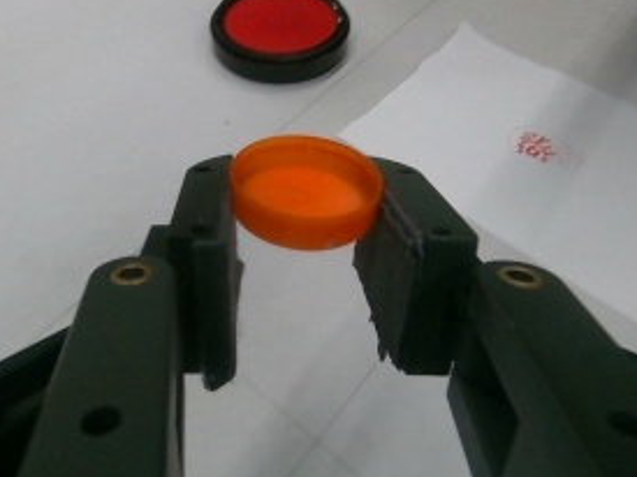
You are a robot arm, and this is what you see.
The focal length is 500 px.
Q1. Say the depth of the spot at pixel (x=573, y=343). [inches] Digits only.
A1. 2.7

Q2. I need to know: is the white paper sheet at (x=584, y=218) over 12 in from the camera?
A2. No.

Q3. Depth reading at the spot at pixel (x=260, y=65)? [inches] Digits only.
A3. 9.1

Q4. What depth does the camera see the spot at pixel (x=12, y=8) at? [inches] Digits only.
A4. 10.4

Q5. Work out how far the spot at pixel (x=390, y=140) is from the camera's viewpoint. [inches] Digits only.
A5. 8.8

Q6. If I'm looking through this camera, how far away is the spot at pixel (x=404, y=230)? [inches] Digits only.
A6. 3.6

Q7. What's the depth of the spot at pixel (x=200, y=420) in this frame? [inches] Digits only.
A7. 5.9

